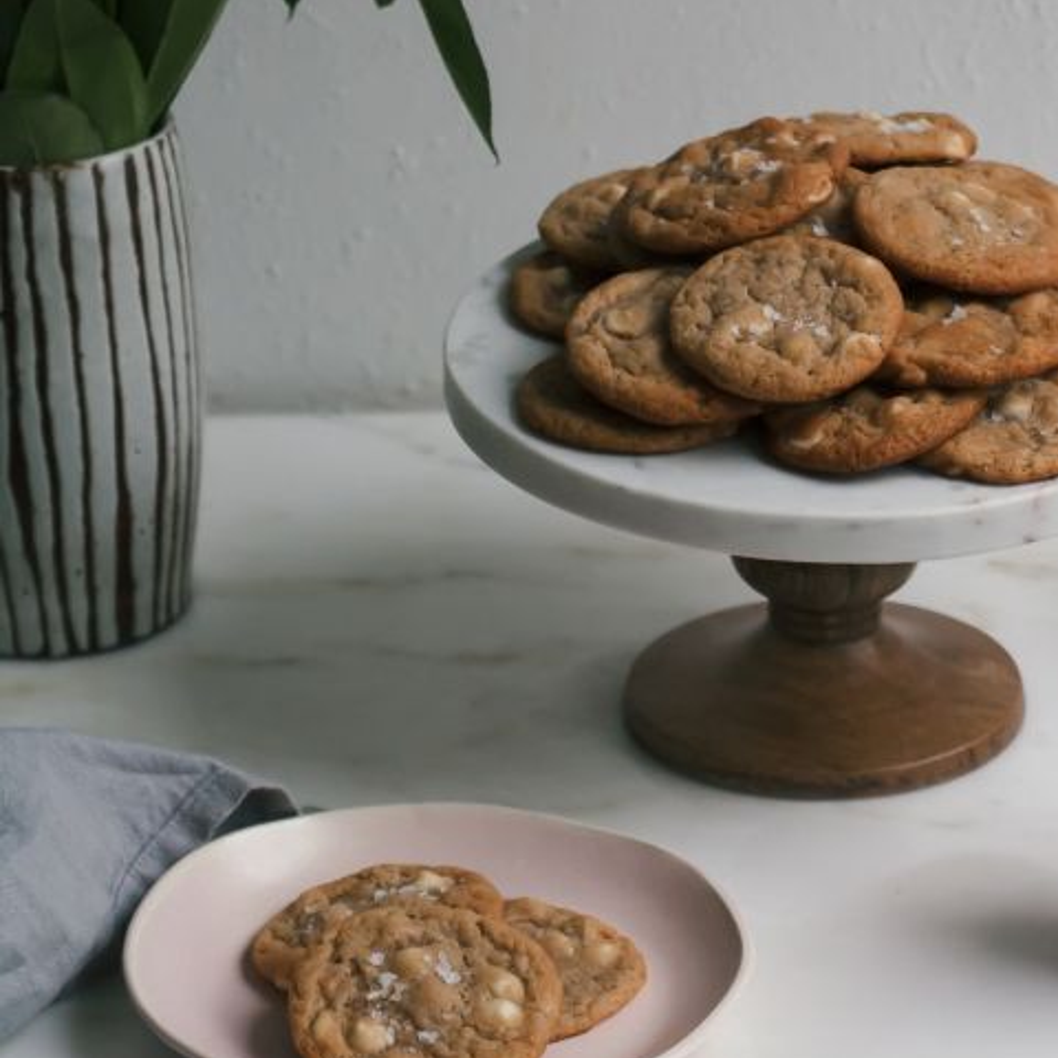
the stack of cookies at (x=834, y=305) camera distance	131 centimeters
closer one (the marble cake stand at (x=823, y=576), the cookie at (x=424, y=1003))	the cookie
depth of the cake stand top at (x=803, y=501)	129 centimeters
length of the wooden pedestal base at (x=825, y=691)	14 centimeters
